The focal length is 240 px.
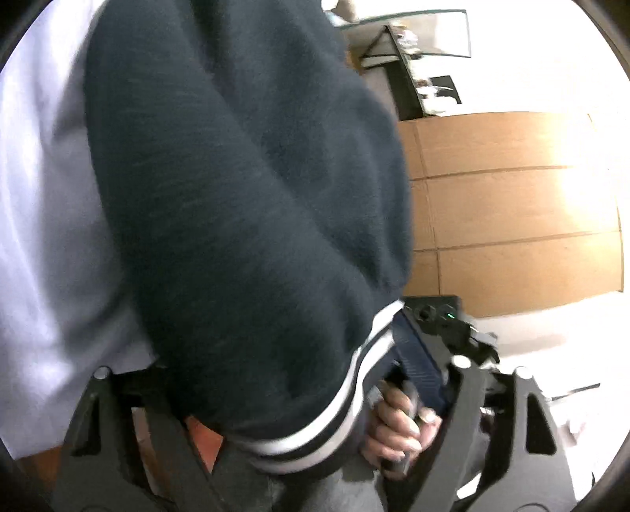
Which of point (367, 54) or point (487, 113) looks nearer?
point (487, 113)

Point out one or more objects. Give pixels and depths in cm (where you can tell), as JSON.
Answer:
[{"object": "dark shelf", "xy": [410, 83], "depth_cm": 119.4}, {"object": "white-striped hem", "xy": [335, 414]}, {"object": "large navy knit garment", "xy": [244, 189]}]

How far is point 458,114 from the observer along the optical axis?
1062 millimetres

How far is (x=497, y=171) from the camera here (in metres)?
1.001

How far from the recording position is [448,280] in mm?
1199

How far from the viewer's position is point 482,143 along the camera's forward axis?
1020 mm

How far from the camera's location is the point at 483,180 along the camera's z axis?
3.449 feet

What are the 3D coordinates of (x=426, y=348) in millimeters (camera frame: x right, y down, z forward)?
(42, 35, 79)

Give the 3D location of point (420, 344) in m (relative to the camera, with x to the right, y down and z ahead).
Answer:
(0.042, 0.035, 0.083)

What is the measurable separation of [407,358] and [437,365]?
0.071 feet

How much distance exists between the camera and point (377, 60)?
162.8 centimetres

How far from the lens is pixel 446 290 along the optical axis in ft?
3.951

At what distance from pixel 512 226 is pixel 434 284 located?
581mm

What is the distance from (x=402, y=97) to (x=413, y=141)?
32.18 inches

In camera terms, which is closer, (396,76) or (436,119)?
(436,119)

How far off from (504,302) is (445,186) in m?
0.758

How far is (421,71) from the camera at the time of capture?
4.862 ft

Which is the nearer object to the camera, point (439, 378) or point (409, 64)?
point (439, 378)
